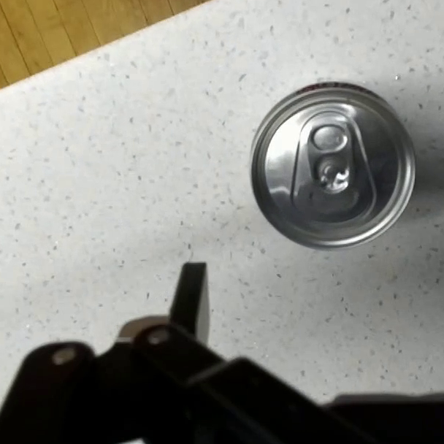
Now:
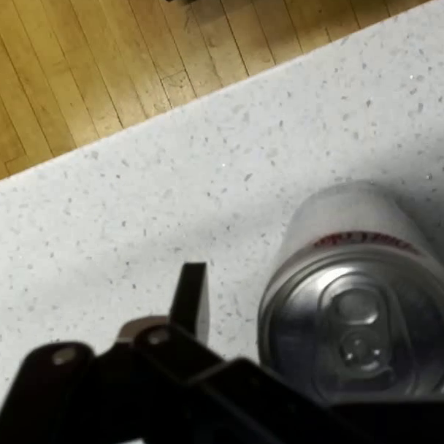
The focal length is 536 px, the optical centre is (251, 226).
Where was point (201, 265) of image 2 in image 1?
on the gripper
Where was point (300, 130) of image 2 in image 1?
[287, 34]
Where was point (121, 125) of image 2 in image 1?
hidden
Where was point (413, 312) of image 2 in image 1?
[372, 144]
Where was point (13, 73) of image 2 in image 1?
[6, 27]
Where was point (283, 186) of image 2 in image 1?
[272, 86]
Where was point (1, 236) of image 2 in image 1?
[20, 132]
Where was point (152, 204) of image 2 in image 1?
[157, 102]
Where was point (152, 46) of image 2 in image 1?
[145, 2]
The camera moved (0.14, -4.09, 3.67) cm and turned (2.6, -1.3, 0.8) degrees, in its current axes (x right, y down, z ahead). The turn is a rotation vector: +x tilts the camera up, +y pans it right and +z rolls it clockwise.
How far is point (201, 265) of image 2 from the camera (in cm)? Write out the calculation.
In image 1: it moves with the camera, so can't triangulate
Depth by eye ≈ 15.2 cm
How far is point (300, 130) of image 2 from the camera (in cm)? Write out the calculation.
In image 1: (287, 34)
Lens distortion: small
Without the rotation = (287, 34) rotated by (-2.6, 1.3, -0.8) degrees = (296, 60)
Disparity in y = 60 - 130 = -70 px
Pixels from centre = 60 - 226 = -166 px
Depth = (focal length · move down - pixels from centre · move ahead) / disparity = (536 · (-4.09) - (-166) · 3.67) / (-70) = (-2192.24 - (-609.22)) / (-70) = -1583.02 / (-70) = 22.6 cm
